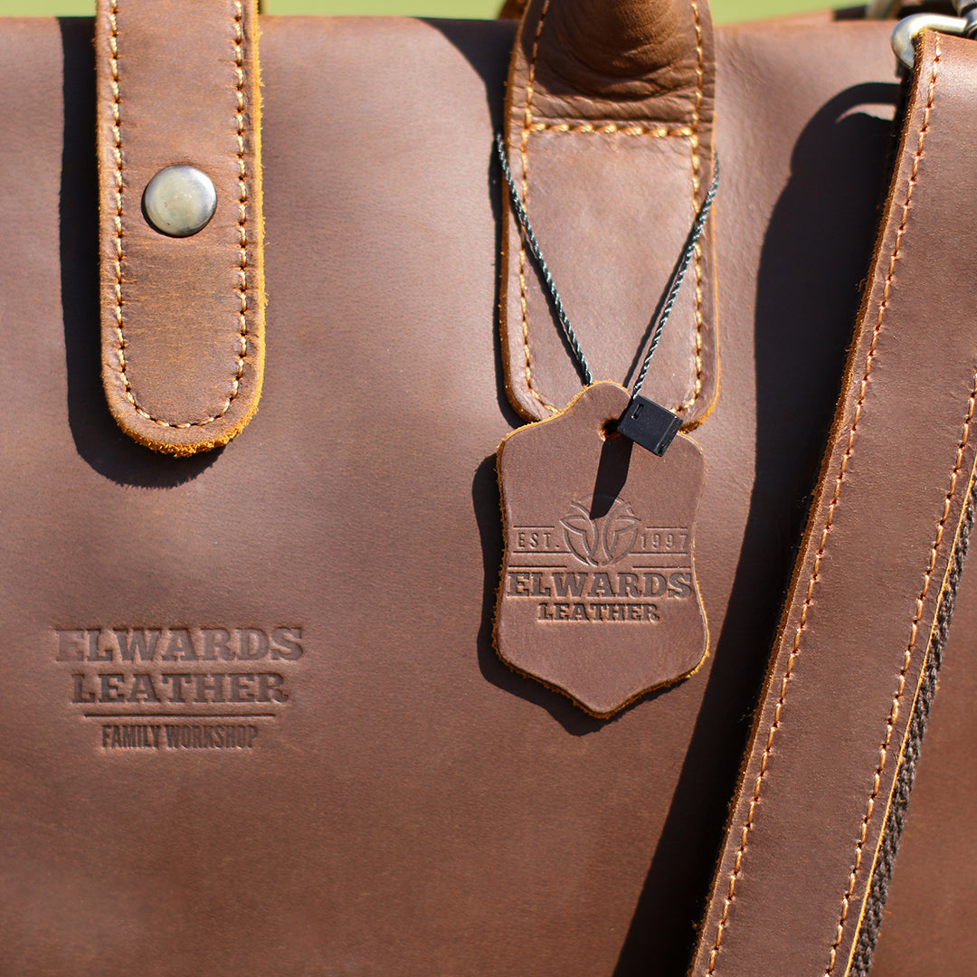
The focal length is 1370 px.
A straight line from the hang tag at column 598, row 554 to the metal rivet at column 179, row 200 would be ten centimetres long.
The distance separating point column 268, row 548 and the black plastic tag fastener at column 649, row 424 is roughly seven centimetres.
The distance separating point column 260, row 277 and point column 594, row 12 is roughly eight centimetres.
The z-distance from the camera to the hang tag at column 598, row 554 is twenty-five centimetres.
